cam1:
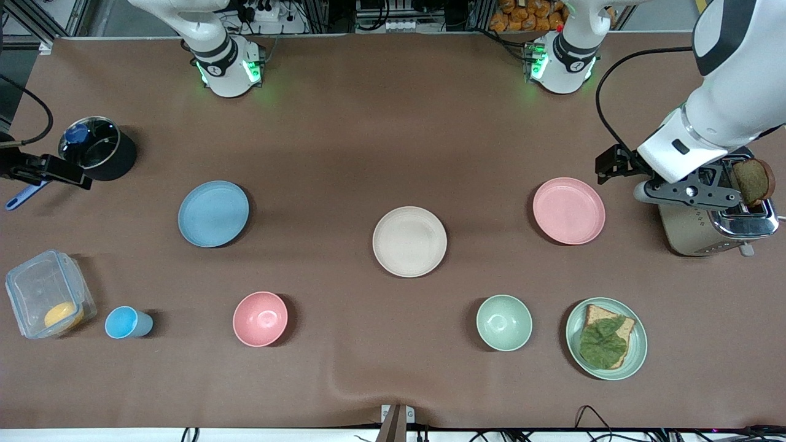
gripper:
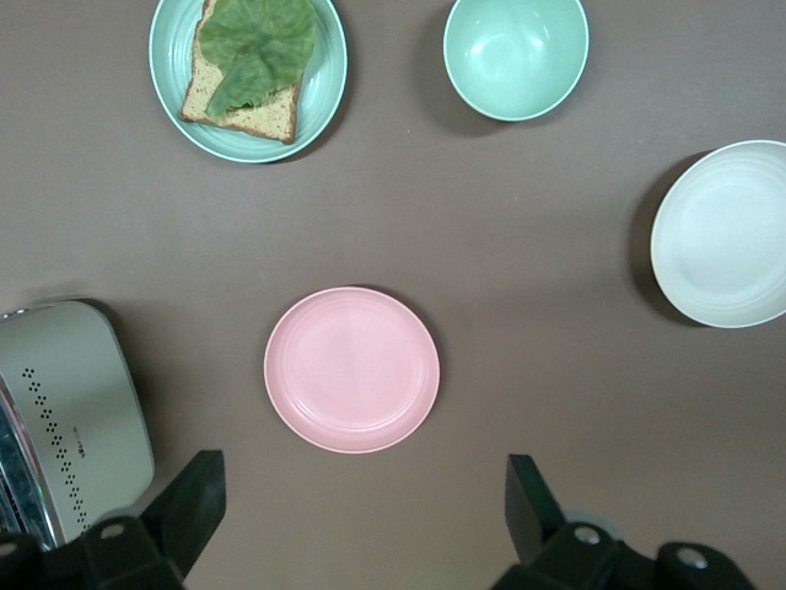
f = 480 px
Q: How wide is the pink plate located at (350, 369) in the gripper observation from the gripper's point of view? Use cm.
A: 19.9 centimetres.
